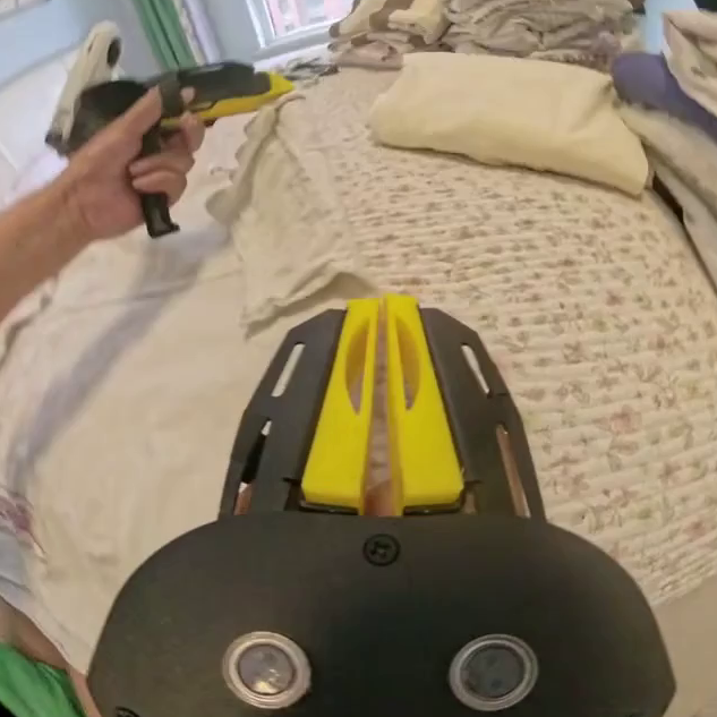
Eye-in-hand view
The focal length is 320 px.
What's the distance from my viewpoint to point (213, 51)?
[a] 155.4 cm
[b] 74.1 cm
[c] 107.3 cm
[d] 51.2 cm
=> a
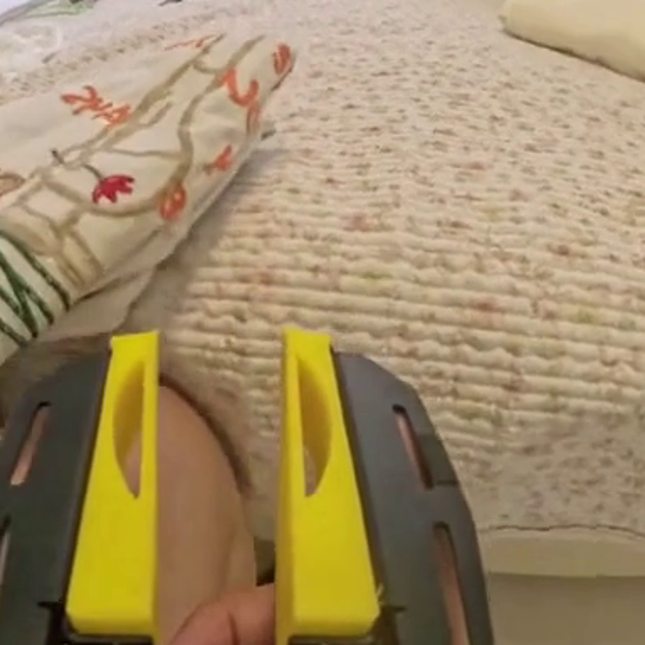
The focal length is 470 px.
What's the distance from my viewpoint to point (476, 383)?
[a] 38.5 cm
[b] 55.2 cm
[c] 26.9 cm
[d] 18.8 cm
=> c
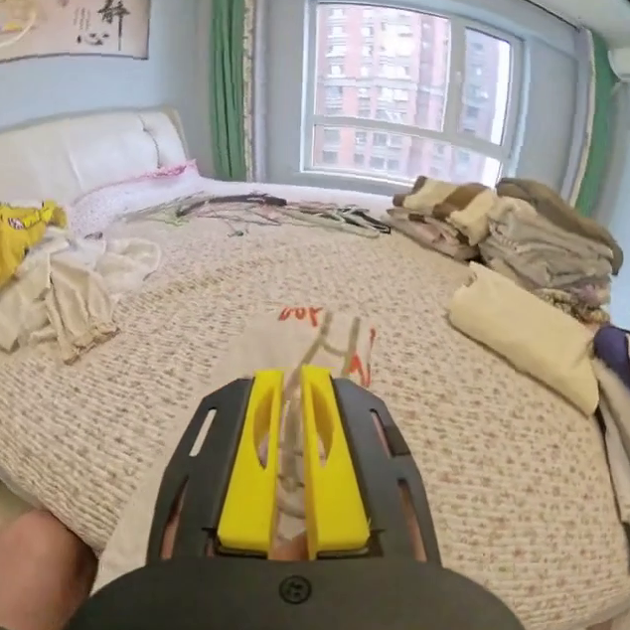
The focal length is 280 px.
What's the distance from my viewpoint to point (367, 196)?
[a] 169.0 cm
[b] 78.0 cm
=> a
